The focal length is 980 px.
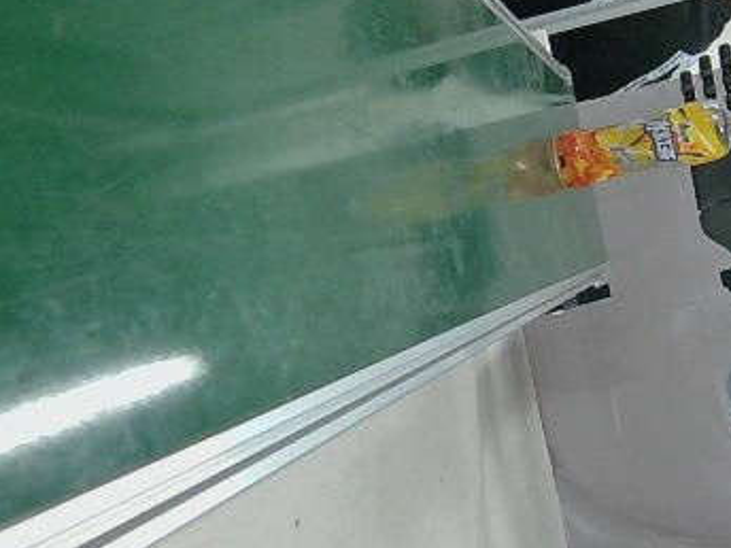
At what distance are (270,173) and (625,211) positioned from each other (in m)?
1.345

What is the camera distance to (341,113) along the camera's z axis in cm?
42.7

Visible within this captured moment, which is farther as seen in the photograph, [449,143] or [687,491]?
[687,491]

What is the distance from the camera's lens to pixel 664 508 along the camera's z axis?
1613 mm

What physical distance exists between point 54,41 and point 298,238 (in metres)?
0.134

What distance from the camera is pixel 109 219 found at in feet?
0.824

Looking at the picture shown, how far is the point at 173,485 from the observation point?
258 millimetres

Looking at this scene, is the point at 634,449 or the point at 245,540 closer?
the point at 245,540

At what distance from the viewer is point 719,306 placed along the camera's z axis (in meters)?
1.563

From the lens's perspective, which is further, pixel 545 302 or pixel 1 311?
pixel 545 302

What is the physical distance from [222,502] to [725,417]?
4.759ft

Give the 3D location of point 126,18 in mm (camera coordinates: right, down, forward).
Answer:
(-65, -71, 276)

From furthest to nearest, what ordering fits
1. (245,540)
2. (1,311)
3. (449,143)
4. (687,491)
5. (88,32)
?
(687,491)
(245,540)
(449,143)
(88,32)
(1,311)

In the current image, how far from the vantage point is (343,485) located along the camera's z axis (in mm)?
866

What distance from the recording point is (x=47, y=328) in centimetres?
22.3

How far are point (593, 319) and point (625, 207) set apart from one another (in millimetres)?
198

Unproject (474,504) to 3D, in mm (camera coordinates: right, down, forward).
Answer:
(135, 283, 1211)

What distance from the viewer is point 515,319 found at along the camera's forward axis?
0.720 m

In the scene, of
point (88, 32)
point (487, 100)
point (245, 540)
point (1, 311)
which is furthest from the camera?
point (487, 100)

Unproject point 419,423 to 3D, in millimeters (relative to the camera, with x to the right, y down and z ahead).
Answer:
(60, 162, 1072)

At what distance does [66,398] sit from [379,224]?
0.241 metres

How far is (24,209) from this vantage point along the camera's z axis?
222mm

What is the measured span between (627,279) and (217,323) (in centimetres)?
140.2
